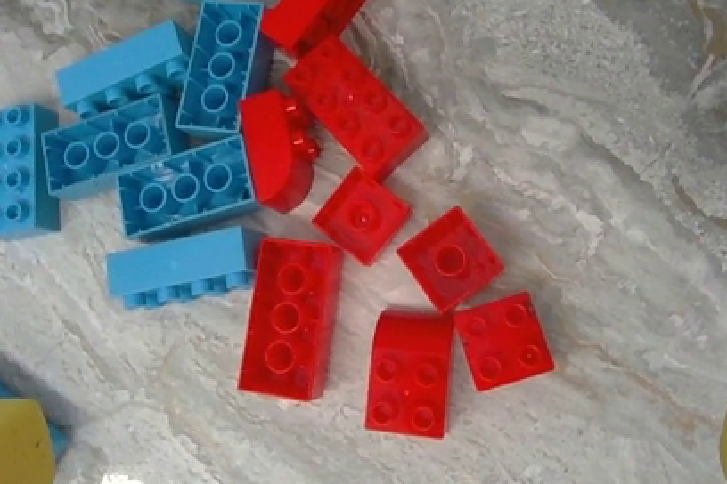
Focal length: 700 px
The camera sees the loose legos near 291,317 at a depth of 0.293 m.
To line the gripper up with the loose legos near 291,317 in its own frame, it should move 0.037 m to the left and 0.112 m down.
